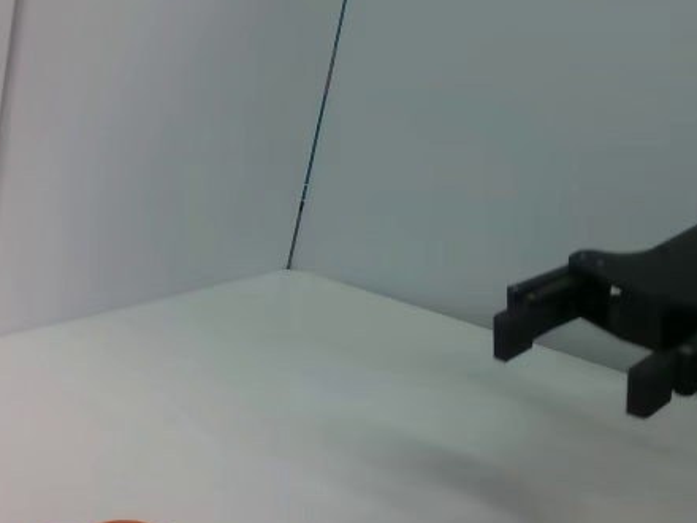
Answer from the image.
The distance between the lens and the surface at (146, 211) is 68.6 cm.
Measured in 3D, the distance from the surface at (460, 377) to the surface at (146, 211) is 25.4 cm.
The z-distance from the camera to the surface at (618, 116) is 79.8 cm.
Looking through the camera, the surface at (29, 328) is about 61.4 cm away.
